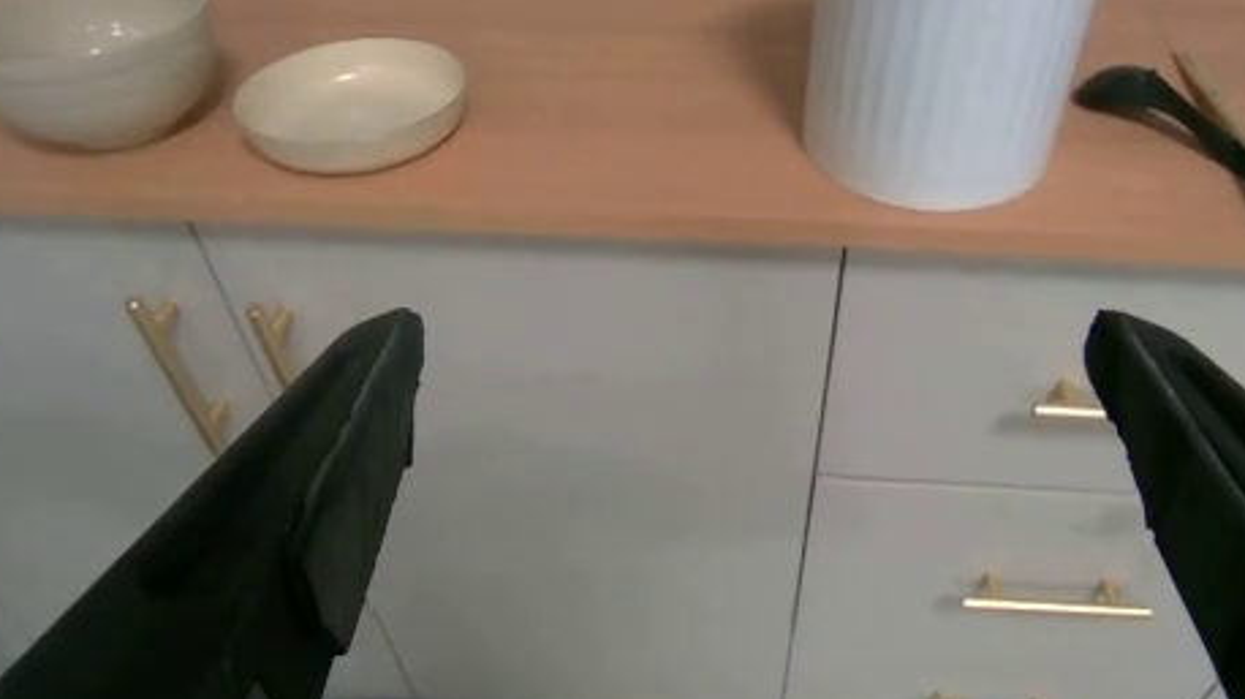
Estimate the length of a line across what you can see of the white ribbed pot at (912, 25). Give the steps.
Physical size: about 12.4 cm
Edge pixels: (815, 14), (1080, 45)
Size in the image = sqrt((1080 - 815)^2 + (45 - 14)^2) = 267 px
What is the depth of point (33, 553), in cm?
74.5
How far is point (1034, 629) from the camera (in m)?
0.717
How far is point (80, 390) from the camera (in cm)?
59.1
